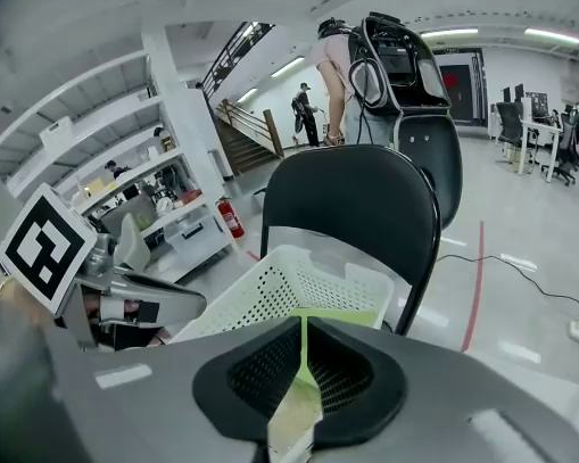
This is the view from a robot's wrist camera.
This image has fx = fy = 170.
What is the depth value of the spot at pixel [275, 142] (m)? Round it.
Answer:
It's about 4.02 m away.
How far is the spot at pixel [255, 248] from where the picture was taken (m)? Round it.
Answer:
I'd say 1.59 m.
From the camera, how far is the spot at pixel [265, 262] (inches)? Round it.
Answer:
It's about 14 in away.
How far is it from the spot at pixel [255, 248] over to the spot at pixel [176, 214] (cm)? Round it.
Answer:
It comes to 73 cm.
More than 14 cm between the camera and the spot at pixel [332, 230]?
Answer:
Yes
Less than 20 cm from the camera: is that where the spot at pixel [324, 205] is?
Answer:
No
